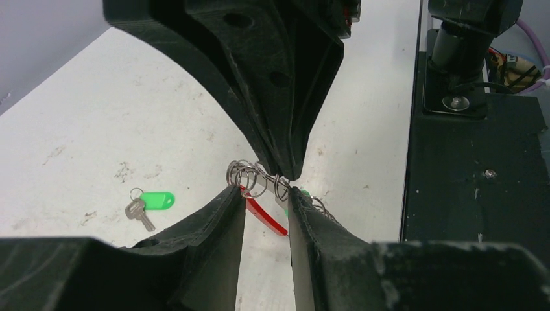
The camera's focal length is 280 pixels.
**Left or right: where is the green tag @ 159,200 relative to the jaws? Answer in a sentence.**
The lateral correction needed for the green tag @ 159,200 is to the left.

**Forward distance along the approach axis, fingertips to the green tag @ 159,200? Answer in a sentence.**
Projected onto the approach axis, the distance from the fingertips to the green tag @ 159,200 comes to 9.1 cm.

